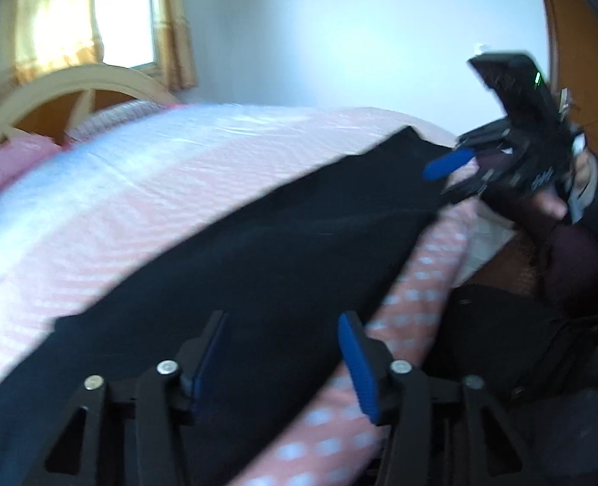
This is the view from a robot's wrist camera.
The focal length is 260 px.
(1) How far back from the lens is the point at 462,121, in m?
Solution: Somewhere near 1.163 m.
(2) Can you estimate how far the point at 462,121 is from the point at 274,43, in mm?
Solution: My estimate is 1482 mm.
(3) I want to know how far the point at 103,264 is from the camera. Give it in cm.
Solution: 21.7 cm, roughly.
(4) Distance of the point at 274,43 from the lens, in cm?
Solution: 161.0 cm from the camera.
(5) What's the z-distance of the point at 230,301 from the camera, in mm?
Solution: 173 mm, roughly.
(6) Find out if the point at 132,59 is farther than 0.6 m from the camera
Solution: Yes
